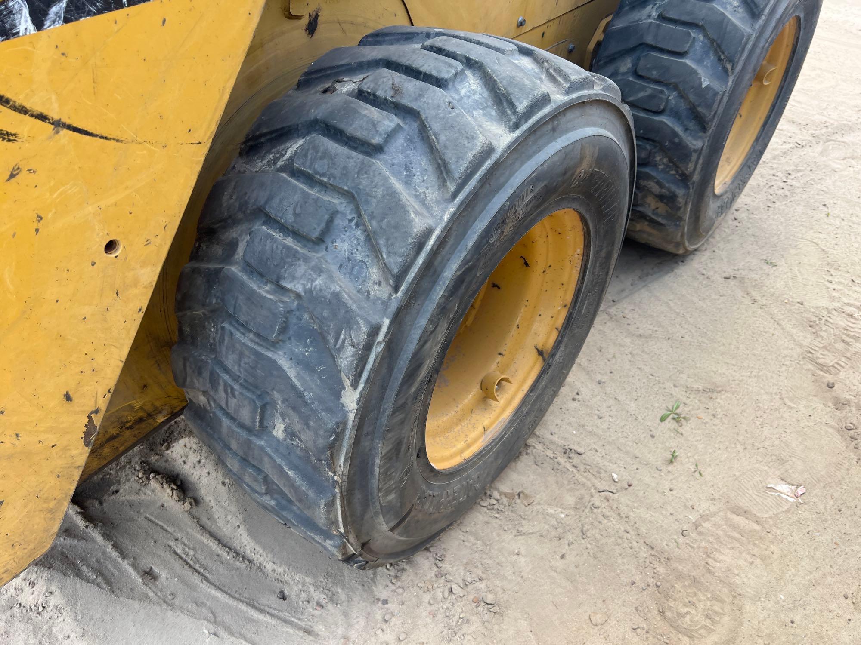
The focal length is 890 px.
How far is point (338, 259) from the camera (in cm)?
128.7
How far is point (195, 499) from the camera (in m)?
1.88
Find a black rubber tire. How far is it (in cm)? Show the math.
Location: (384, 271)
Edge pixels: (263, 504), (509, 44)
Size in the image = √((509 − 263)² + (504 − 44)²) = 522 px
Actual size ≈ 80.0 cm
Depth = focal length × actual size ÷ size in the image = 890 × 80.0 ÷ 522 = 136.4 cm
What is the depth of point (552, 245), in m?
1.83
